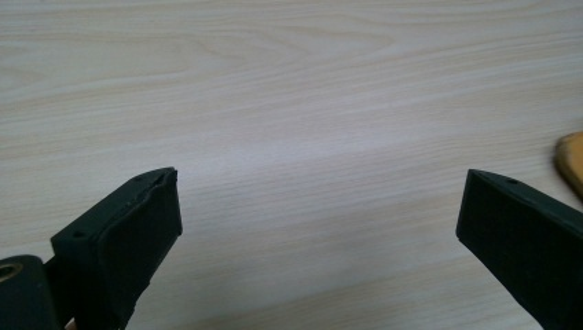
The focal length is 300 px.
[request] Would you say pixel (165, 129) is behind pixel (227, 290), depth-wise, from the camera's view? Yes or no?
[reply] Yes
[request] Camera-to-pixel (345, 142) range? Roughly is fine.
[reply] Close to 15 cm.
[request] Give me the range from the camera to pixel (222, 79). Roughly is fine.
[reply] Pixel (222, 79) sits about 16 cm away.
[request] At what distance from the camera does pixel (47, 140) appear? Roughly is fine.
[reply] The camera is 14 cm from pixel (47, 140).
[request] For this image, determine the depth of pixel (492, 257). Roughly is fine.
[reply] Depth: 8 cm.
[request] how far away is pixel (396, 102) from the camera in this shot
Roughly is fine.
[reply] Approximately 16 cm.
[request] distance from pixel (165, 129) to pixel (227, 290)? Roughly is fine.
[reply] It comes to 8 cm.
